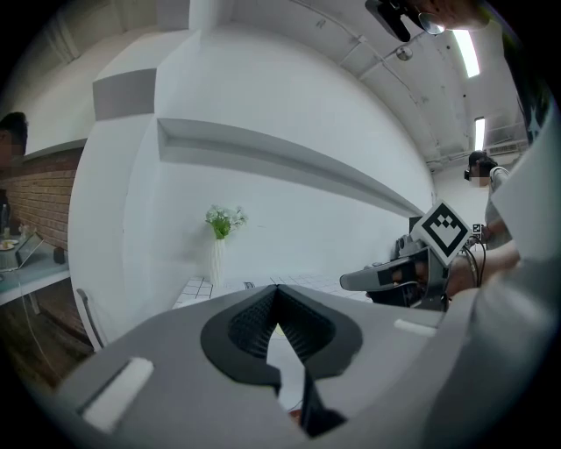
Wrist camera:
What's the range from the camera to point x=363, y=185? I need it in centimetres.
103.5 centimetres.
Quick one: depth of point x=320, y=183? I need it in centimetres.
85.4 centimetres.
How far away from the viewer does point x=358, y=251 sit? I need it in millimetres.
1005 millimetres.
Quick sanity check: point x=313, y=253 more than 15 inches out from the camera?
Yes.
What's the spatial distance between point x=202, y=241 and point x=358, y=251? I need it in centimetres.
112.7 centimetres.
